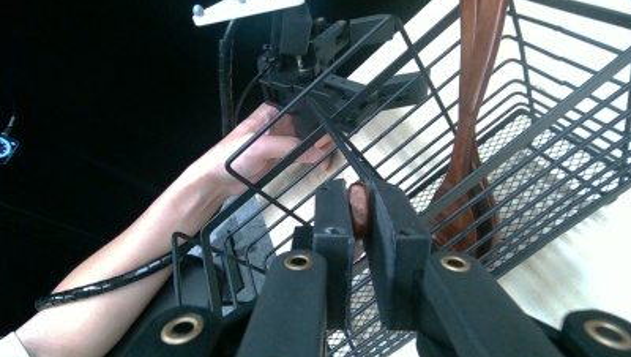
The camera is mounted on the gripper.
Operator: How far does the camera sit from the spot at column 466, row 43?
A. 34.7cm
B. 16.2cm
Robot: B
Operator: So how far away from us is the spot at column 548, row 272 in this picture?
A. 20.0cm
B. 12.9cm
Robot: A
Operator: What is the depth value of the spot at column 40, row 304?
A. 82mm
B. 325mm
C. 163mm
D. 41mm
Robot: B
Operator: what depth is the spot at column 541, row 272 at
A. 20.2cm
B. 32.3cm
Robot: A
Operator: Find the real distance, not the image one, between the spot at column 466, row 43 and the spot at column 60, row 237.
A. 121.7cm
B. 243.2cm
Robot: A
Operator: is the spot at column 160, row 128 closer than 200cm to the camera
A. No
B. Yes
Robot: B
